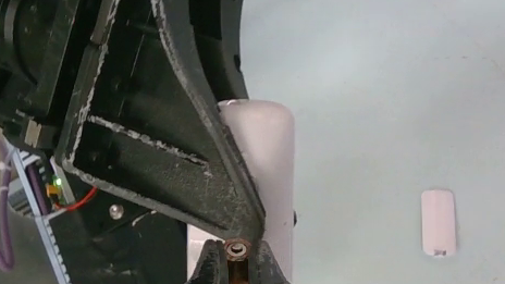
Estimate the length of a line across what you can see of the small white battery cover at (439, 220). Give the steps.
Real size ~ 6.0 cm
Endpoints: (439, 189), (439, 256)
Apparent size = 256 - 189 = 67 px
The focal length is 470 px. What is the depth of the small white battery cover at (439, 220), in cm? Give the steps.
Depth = focal length * real size / apparent size = 470 * 6.0 / 67 = 42.1 cm
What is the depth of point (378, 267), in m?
0.411
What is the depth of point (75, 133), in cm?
17.6
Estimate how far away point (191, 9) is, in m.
0.207
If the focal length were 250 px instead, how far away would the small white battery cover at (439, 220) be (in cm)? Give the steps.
Depth = focal length * real size / apparent size = 250 * 6.0 / 67 = 22.4 cm
